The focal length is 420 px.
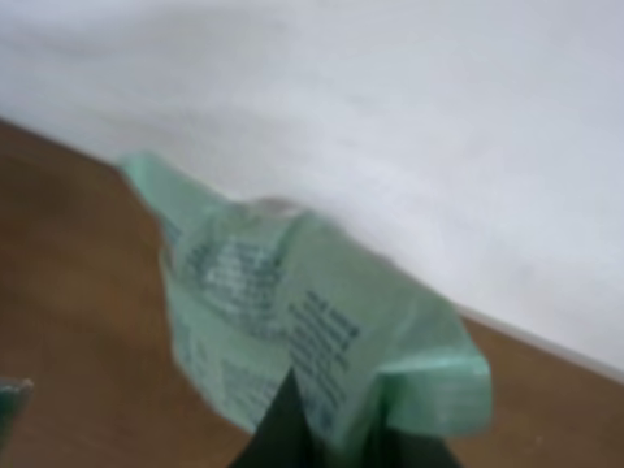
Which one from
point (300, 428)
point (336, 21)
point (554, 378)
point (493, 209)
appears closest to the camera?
point (300, 428)

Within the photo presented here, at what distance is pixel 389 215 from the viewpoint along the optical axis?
0.377 meters

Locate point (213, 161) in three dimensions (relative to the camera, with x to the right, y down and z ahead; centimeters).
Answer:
(-9.3, -6.9, 41.3)

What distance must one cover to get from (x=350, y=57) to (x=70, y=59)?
0.838 ft

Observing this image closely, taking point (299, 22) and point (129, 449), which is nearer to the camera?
point (299, 22)

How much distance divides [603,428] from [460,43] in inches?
15.62

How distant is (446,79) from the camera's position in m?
0.258

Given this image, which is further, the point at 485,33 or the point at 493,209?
the point at 493,209

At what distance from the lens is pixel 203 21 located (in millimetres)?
295

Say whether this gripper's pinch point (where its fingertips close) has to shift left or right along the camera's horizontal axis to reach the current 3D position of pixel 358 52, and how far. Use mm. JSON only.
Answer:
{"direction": "right", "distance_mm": 23}

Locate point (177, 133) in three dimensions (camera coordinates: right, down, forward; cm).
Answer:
(-12.3, -9.3, 39.8)

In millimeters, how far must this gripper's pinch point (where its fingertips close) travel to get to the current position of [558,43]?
224

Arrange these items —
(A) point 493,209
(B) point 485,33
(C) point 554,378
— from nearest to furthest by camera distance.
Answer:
(B) point 485,33 → (A) point 493,209 → (C) point 554,378

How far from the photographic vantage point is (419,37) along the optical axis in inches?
9.62

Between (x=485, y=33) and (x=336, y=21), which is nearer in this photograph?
(x=485, y=33)

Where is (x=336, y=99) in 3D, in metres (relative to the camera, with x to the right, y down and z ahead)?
(0.018, -0.097, 0.302)

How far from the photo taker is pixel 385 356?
0.219 feet

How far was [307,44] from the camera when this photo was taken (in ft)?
0.911

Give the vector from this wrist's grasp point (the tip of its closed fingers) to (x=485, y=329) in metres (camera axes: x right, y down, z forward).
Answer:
(0.177, 0.067, 0.339)

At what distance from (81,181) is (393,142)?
33.6cm

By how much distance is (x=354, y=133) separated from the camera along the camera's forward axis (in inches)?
12.59

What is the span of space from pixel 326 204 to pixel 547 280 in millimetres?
212

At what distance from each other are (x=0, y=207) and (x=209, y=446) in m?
0.308

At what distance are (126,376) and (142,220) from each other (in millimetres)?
157

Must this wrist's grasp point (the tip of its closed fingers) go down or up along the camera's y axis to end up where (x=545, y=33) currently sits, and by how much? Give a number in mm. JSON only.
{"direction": "up", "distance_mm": 143}

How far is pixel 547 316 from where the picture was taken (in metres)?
0.404

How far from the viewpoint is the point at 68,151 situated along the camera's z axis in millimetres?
478
